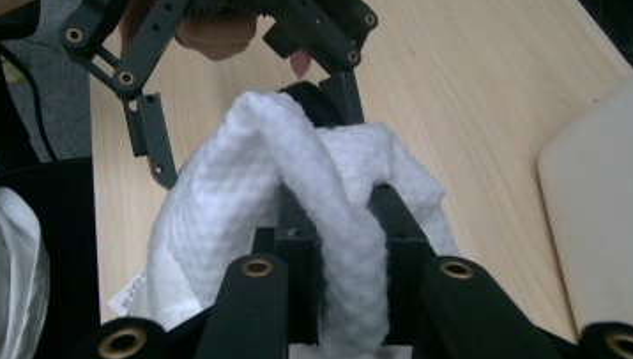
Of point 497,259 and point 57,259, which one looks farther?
point 57,259

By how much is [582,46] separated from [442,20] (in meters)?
0.173

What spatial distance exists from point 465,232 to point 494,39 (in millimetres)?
256

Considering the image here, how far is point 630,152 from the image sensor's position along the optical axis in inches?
10.99

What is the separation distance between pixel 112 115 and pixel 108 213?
0.099 m

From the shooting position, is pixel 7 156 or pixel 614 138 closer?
pixel 614 138

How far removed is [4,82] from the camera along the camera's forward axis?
436 millimetres

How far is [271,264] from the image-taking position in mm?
70

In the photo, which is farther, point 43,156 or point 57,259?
point 43,156

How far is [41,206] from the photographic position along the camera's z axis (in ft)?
1.356

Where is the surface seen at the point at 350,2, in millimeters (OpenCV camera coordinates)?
(17, -88, 191)

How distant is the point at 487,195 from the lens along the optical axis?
0.370 meters

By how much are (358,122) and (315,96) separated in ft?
0.082

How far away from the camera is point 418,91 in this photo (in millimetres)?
415

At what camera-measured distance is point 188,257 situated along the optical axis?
0.094 metres

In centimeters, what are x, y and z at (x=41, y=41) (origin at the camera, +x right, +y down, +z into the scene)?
(-88.2, -44.3, 117.4)

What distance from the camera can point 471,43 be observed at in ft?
1.504

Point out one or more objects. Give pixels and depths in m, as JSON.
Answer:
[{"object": "cloth", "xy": [345, 232], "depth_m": 0.075}]
